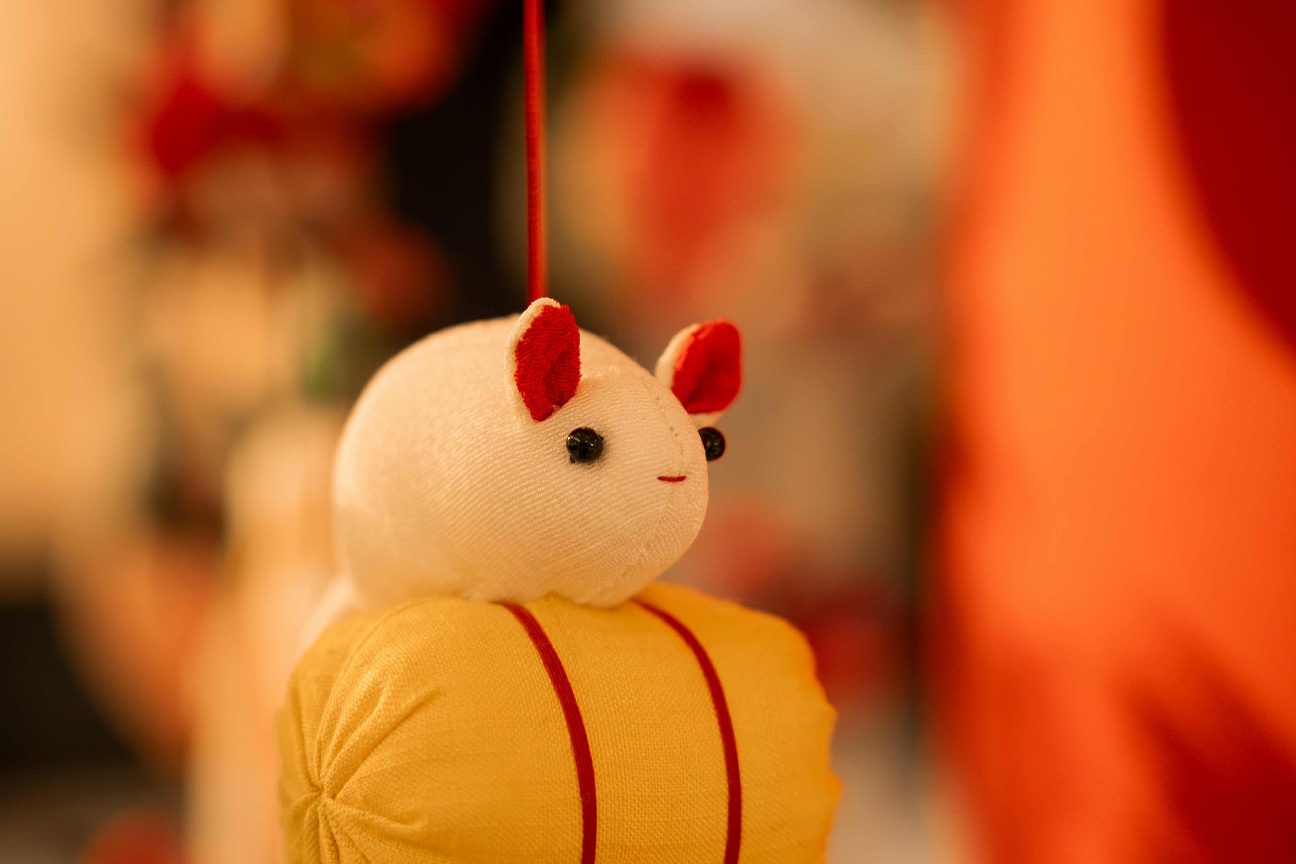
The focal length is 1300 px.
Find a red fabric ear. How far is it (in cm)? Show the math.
Position in the image: (548, 361)
Edges: (539, 420), (558, 306)
Span in pixels = √((558 - 539)² + (420 - 306)²) = 116 px
Physical span ≈ 1.3 cm
Distance = focal length × physical span / span in pixels = 1300 × 1.3 / 116 = 14.6 cm
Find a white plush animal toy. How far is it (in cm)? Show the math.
Position in the image: (525, 465)
Edges: (339, 528), (735, 395)
Span in pixels = √((735 - 339)² + (528 - 395)²) = 418 px
Physical span ≈ 4.9 cm
Distance = focal length × physical span / span in pixels = 1300 × 4.9 / 418 = 15.2 cm
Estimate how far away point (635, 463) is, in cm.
14.8
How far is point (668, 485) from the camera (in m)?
0.149
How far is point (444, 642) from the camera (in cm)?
14.4
